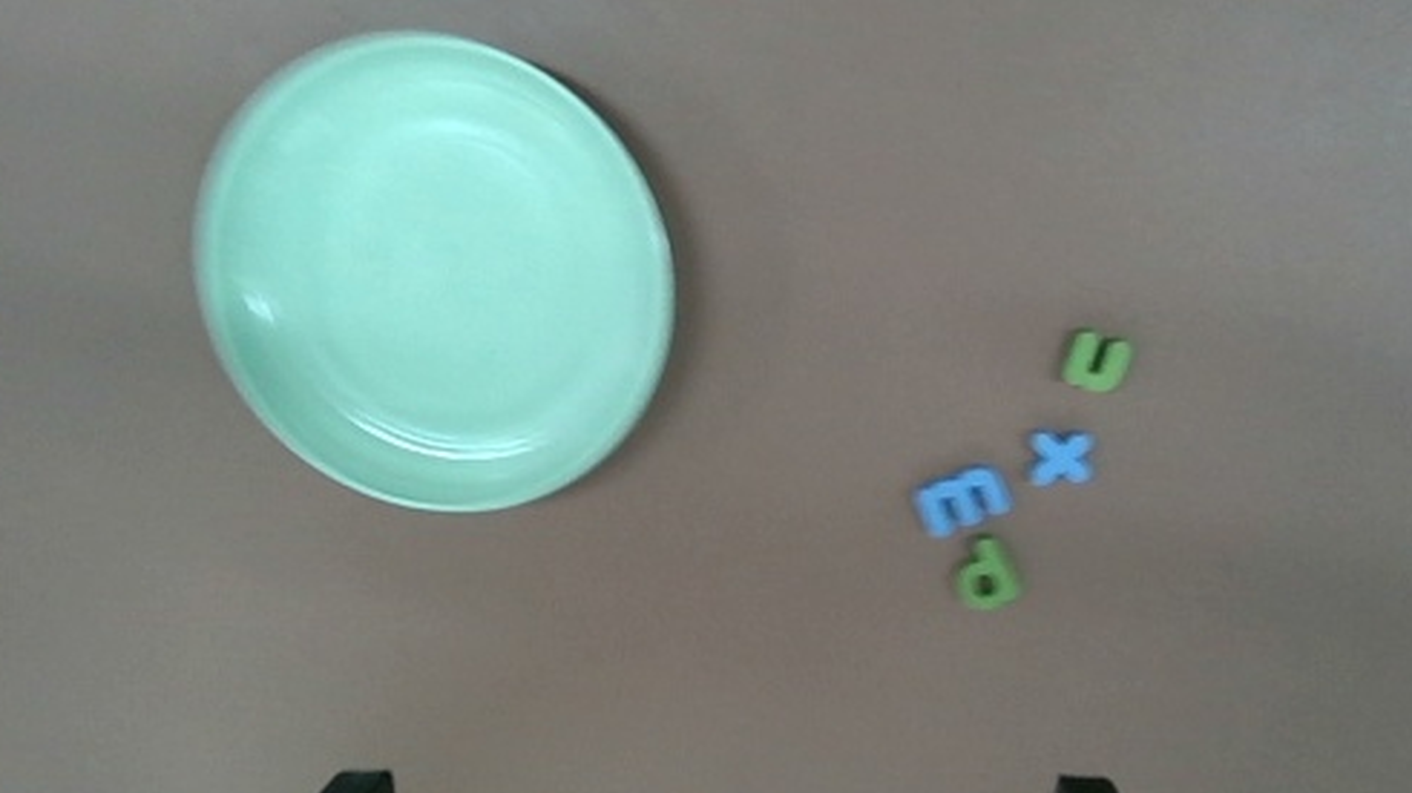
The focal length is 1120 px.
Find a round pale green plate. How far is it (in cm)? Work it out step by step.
Position in the image: (435, 291)
Edges: (196, 272), (671, 272)
Span in pixels = 671 − 196 = 475 px
Physical span ≈ 20.1 cm
Depth = focal length × physical span / span in pixels = 1120 × 20.1 / 475 = 47.4 cm
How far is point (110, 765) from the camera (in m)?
0.564
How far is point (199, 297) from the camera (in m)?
0.475
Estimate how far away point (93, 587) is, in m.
0.538
